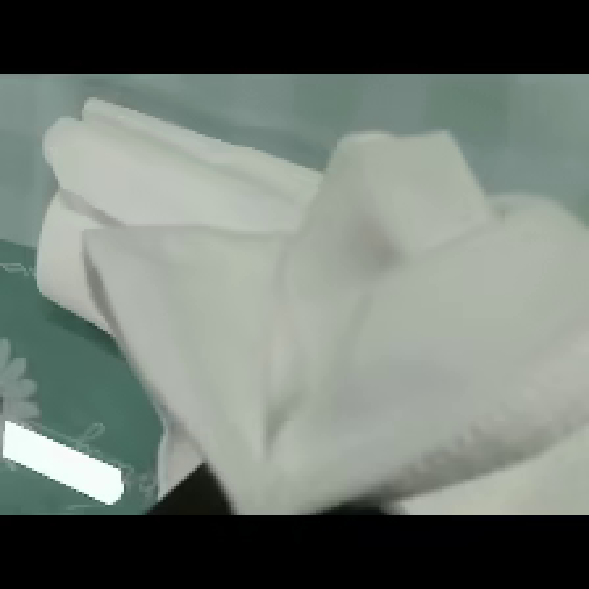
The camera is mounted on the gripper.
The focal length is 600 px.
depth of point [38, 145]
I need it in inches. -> 17.5 in
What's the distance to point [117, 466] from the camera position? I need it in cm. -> 45.2 cm
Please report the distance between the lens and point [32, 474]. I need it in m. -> 0.484 m
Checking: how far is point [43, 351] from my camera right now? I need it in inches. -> 18.5 in
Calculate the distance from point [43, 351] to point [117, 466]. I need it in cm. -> 10.7 cm
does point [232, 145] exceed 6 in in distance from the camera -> yep
